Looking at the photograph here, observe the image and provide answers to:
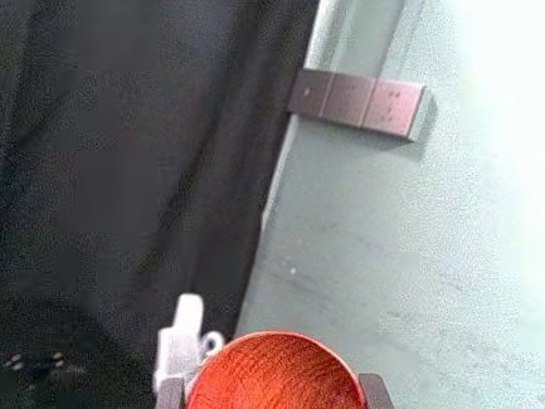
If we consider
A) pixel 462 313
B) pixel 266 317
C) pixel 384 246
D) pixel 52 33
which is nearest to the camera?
pixel 52 33

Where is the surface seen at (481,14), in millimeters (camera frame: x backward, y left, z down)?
(-795, -324, -296)

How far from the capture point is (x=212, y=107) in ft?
2.999

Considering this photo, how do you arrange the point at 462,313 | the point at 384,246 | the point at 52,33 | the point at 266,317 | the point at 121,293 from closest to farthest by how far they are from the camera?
the point at 52,33
the point at 462,313
the point at 384,246
the point at 121,293
the point at 266,317

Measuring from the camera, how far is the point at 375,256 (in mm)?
869

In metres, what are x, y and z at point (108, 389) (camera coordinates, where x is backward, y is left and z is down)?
(-0.688, 0.234, 0.265)

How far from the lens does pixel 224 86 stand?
916 mm

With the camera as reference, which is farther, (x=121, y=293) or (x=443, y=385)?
(x=121, y=293)

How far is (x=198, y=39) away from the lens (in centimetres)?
85.7

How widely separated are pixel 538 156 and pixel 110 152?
2.177ft

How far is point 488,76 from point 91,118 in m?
0.630

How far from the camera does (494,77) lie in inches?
30.54

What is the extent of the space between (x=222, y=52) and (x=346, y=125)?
0.860 feet

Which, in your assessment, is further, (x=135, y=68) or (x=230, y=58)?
(x=230, y=58)

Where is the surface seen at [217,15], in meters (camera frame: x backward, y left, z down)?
(-0.862, 0.097, -0.329)

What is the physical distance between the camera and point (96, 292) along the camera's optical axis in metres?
0.910

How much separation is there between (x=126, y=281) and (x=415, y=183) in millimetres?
556

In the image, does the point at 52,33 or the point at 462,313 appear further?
the point at 462,313

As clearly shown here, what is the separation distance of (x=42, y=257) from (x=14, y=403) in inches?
18.31

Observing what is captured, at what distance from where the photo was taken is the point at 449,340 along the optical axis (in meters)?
0.777

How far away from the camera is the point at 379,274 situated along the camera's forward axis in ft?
2.822

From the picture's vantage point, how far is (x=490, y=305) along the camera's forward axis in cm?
74.8

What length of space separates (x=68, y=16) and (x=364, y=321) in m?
0.686
